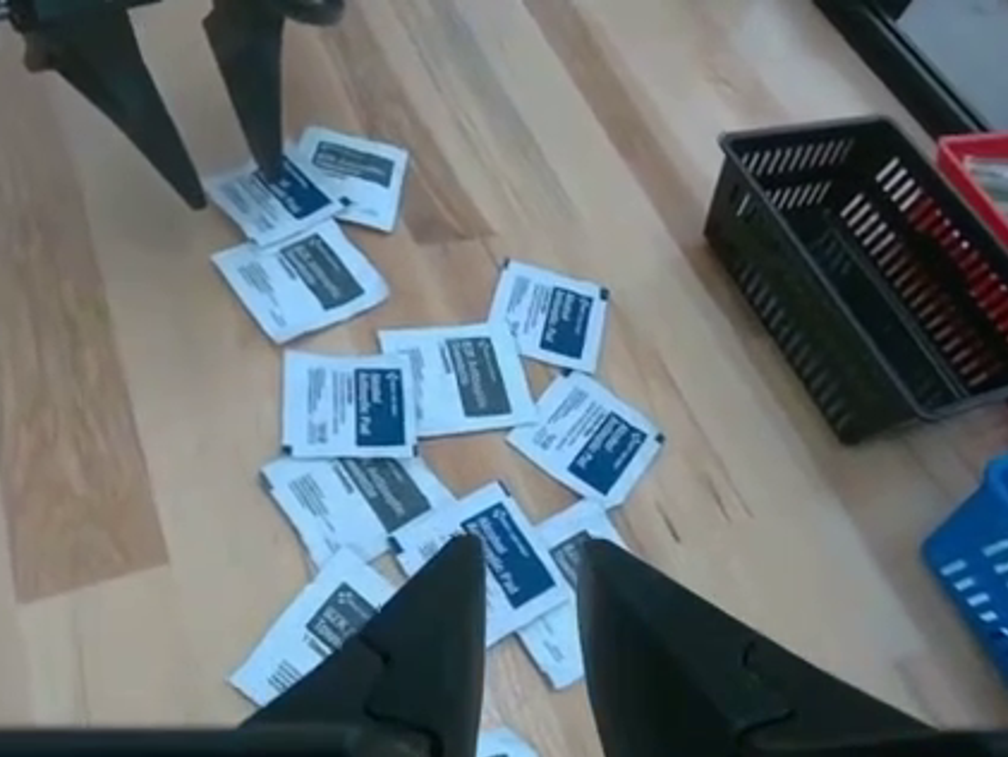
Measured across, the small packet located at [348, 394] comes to 4.9 cm.
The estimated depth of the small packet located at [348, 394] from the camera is 30.1 cm.
